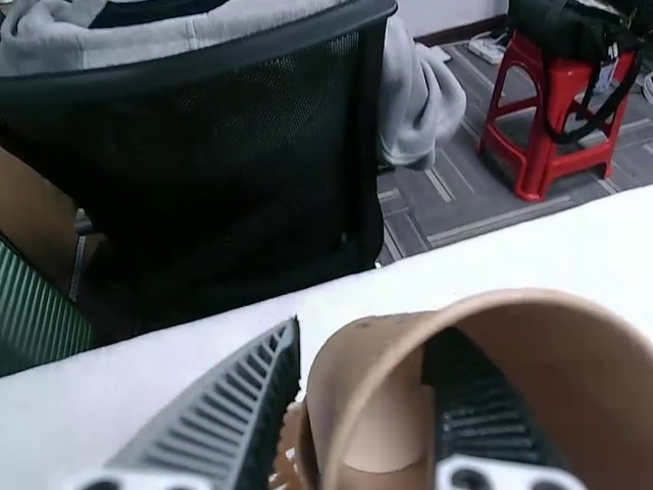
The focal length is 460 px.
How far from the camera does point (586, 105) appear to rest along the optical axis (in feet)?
4.39

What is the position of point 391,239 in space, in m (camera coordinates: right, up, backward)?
(0.182, 0.020, -1.317)

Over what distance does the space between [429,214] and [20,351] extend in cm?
105.0

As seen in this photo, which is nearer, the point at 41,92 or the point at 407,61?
the point at 41,92

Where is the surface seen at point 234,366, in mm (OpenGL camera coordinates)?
(-21, -27, -104)

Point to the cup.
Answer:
(388, 408)

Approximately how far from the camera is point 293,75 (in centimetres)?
47.5

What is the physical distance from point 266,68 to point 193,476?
434 millimetres

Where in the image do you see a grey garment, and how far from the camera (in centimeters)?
(429, 93), 57.3 centimeters

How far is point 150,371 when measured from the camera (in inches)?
15.26

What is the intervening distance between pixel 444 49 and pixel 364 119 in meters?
1.64

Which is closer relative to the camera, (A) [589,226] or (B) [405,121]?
(A) [589,226]

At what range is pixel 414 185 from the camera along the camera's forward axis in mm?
1453

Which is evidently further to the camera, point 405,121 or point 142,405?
point 405,121

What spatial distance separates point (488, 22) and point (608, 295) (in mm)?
2103

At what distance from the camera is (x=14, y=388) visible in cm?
39.3

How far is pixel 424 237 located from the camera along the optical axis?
1.31 meters

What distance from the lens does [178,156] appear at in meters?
0.52

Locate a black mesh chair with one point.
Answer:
(223, 173)

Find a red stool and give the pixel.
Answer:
[555,113]

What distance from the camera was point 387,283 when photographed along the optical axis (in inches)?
16.17
